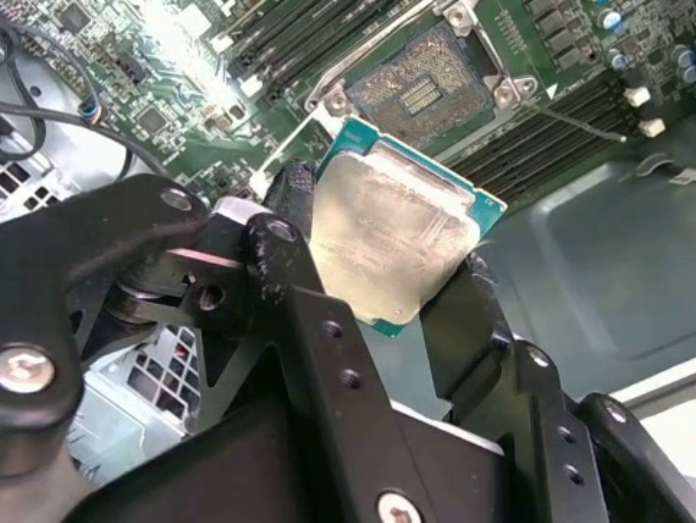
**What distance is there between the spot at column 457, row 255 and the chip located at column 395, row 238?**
0.017 m

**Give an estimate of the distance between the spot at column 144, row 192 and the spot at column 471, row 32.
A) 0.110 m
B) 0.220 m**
B)

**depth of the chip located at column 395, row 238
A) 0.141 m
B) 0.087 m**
A)

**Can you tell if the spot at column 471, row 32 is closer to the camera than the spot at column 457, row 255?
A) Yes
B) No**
B)

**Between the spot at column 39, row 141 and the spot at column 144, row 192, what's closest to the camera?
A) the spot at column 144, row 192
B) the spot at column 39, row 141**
A)

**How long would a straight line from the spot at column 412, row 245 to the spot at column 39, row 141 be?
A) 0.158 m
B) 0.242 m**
B)

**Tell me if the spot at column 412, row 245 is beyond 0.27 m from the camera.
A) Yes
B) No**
B)

